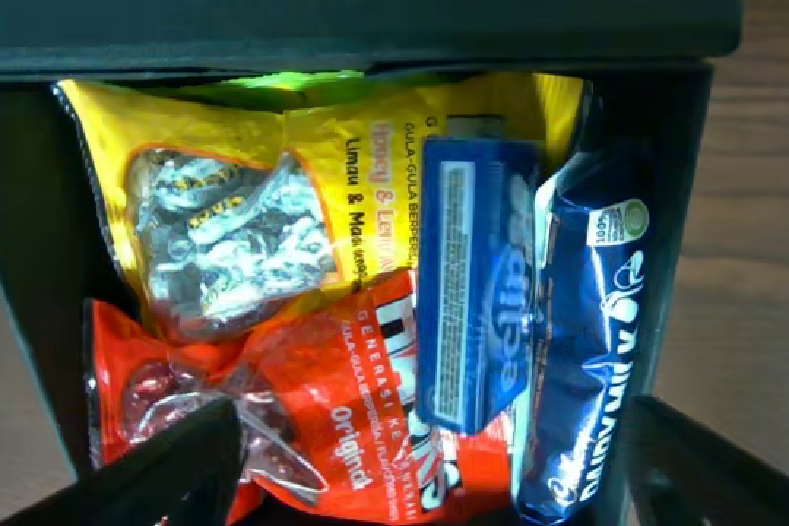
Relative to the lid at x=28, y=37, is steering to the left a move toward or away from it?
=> toward
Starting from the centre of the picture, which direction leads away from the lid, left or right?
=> right
